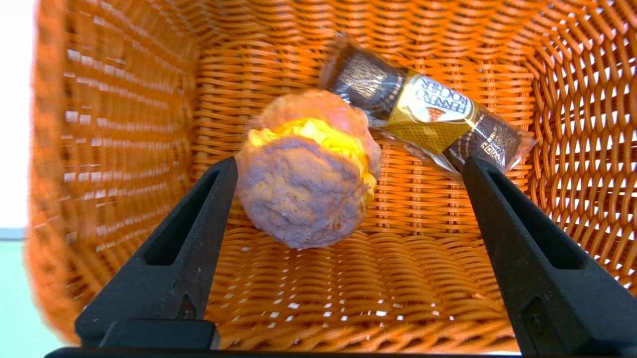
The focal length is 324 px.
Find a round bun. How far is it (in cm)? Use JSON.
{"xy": [306, 174], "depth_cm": 14.9}
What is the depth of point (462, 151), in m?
0.185
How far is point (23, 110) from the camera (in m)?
0.215
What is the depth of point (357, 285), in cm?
15.9
